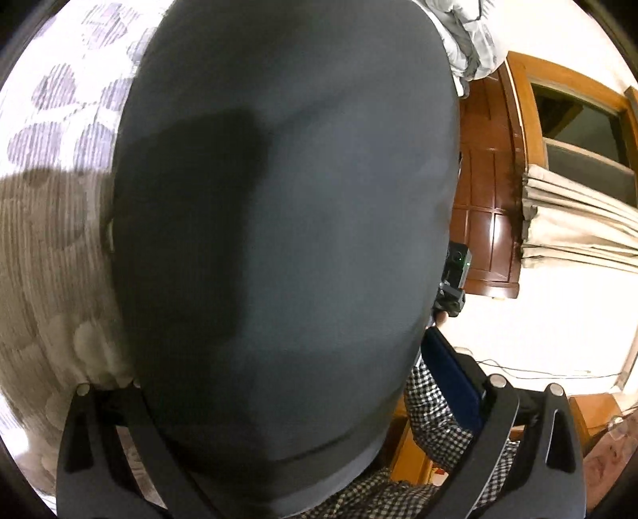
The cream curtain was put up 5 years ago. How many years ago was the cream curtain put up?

The cream curtain was put up 5 years ago.

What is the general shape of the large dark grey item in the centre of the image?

An elongated, rounded oval.

quick check: the surface at (x=458, y=238) or the surface at (x=459, y=273) closer to cam?

the surface at (x=459, y=273)

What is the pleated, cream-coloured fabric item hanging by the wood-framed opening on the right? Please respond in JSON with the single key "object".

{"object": "curtain"}

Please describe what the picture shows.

The picture shows a large dark grey cushion-like item resting on patterned fabric between black gripper jaws, with a person in checked clothing and a room with wooden furniture and a curtained window behind it.

